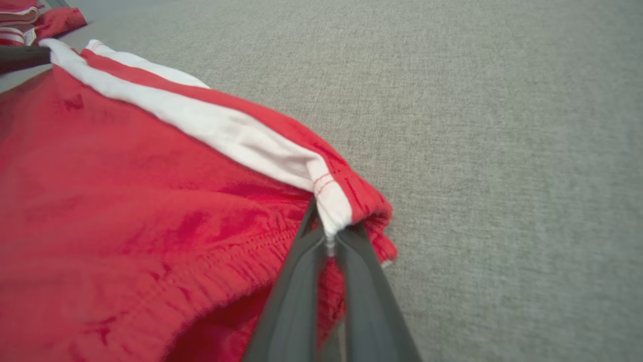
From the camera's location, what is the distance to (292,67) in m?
0.158

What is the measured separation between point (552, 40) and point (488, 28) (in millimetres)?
35

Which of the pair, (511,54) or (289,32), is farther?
(289,32)

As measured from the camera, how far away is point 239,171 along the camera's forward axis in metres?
0.117

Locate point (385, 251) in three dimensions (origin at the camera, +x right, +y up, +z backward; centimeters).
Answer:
(2.3, -2.6, -9.0)

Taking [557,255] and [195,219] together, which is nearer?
[557,255]

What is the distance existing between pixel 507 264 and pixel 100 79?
0.812 feet

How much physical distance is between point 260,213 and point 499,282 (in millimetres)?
90

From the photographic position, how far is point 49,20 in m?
0.308

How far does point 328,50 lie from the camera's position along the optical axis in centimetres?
16.1

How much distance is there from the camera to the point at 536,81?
119mm

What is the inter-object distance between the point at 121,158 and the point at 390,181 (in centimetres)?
14.3

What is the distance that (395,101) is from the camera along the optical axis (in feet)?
0.418

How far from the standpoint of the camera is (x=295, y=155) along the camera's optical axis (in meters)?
0.107

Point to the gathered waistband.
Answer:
[226,251]

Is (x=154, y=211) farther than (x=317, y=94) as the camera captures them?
No

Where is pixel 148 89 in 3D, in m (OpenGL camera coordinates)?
(-0.106, 0.055, -0.150)

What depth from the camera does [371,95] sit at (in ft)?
0.436
